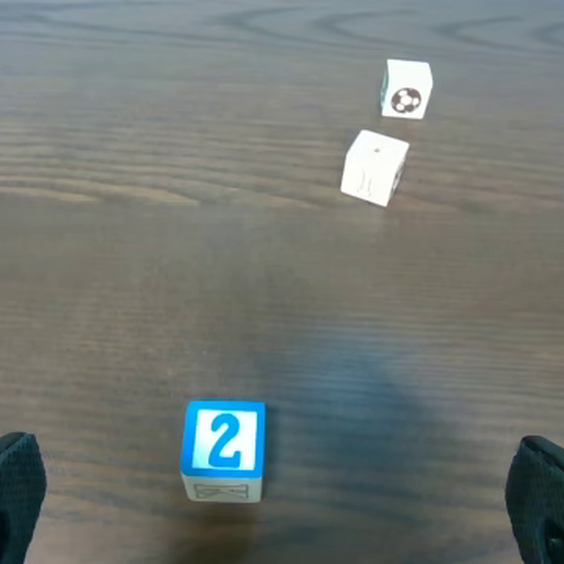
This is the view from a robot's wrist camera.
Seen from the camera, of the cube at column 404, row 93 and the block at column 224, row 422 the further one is the cube.
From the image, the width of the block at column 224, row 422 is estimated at 0.029m.
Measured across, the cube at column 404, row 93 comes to 0.033m.
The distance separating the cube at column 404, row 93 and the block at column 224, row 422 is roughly 0.275m.
